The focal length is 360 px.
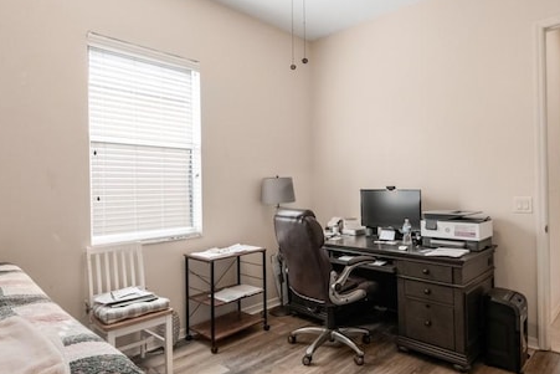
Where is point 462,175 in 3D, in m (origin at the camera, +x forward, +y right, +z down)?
(2.95, 1.53, -0.09)

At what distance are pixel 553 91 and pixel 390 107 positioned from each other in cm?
137

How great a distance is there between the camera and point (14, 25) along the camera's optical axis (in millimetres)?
2288

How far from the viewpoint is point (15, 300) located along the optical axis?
4.76 ft

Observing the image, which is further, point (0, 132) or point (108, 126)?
point (108, 126)

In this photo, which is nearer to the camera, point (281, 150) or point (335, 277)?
point (335, 277)

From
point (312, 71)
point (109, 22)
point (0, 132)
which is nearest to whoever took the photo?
point (0, 132)

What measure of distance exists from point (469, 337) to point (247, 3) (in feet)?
10.5

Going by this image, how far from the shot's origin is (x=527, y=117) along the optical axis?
2598 millimetres

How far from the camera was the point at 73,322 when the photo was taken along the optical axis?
123 cm

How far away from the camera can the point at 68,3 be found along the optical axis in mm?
2492

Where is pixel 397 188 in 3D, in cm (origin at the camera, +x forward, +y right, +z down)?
(337, 112, 1)

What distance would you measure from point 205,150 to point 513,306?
102 inches

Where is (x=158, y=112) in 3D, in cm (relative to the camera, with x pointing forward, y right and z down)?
(296, -97, -59)

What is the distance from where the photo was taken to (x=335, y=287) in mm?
2482

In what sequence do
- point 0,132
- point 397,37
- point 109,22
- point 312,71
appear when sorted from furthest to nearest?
point 312,71 > point 397,37 > point 109,22 > point 0,132

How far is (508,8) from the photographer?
2.69m

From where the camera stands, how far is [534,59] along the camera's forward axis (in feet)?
8.41

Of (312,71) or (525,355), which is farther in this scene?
(312,71)

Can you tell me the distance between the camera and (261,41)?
142 inches

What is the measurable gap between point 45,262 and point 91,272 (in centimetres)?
27

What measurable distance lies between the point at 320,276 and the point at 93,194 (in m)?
1.69

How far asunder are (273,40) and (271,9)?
14.8 inches
